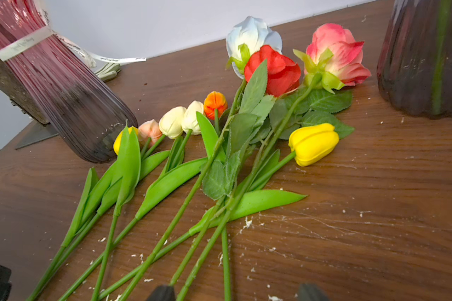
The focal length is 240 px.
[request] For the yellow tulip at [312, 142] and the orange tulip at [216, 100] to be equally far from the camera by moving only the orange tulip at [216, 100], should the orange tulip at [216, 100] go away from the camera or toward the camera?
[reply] toward the camera
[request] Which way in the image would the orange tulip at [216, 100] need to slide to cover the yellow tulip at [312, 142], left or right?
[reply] right
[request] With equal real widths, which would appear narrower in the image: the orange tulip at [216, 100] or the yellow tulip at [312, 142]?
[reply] the orange tulip
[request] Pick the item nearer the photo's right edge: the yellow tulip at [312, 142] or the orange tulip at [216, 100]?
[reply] the yellow tulip
